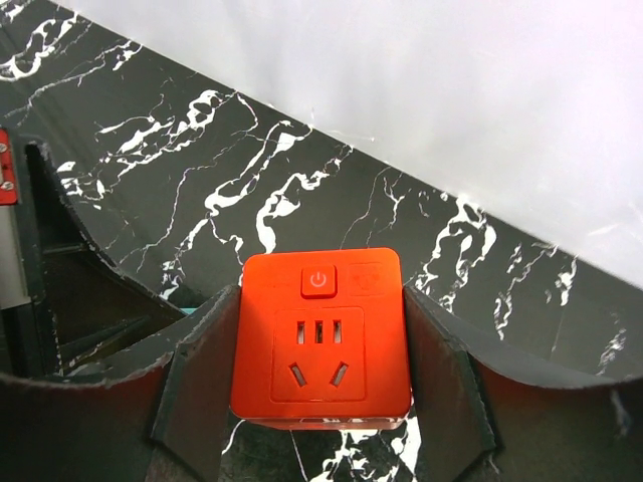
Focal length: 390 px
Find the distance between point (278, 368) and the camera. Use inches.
Approximately 5.0 inches.
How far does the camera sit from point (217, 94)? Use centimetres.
The depth is 33.6 centimetres.
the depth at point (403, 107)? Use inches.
The depth is 10.7 inches.
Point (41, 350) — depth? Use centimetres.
The camera is 12.1 centimetres from point (41, 350).
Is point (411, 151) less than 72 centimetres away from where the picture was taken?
Yes
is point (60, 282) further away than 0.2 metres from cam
No
